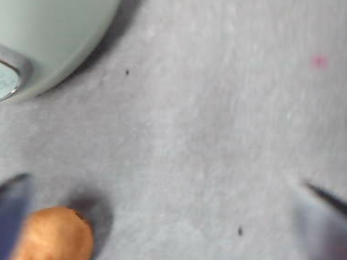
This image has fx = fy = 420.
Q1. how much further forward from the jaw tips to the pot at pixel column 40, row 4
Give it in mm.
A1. The pot at pixel column 40, row 4: 198mm.

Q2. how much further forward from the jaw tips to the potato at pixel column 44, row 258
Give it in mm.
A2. The potato at pixel column 44, row 258: 119mm.

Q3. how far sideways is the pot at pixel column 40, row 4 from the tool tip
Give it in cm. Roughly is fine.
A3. Should be 9cm left.

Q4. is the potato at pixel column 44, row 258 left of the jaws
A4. yep

